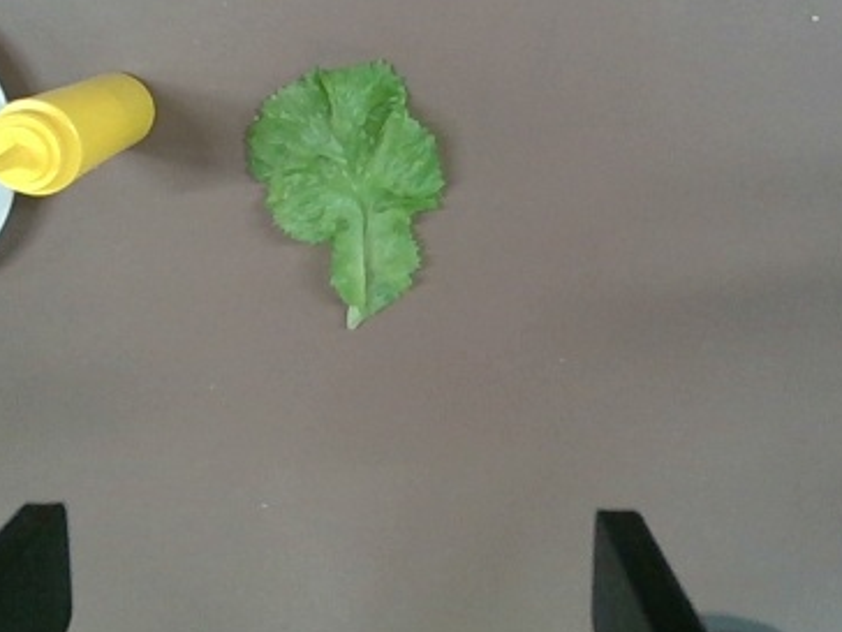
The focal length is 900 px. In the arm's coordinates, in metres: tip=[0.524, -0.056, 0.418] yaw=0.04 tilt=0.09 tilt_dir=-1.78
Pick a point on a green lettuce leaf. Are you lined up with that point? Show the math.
Green lettuce leaf: pixel (343, 160)
Where the gripper would land: (389, 171)
Offset right in the image ~ -0.029 m
Offset up in the image ~ 0.007 m
Image right, in the arm's axes = (cos(yaw), sin(yaw)) = (cos(0.04), sin(0.04)) = (0.999, 0.040)
Image up, in the arm's axes = (-sin(yaw), cos(yaw)) = (-0.040, 0.999)
Move = offset right * image right + offset up * image up = -0.029 * (0.999, 0.040) + 0.007 * (-0.040, 0.999) = (-0.029, 0.006) m
Goal = tip + move = (0.524, -0.056) + (-0.029, 0.006) = (0.495, -0.050) m
Distance to move = sqrt((-0.029)**2 + 0.006**2) = 0.030 m
Lined up (within 0.02 m)? 0.030 >= 0.02, so no
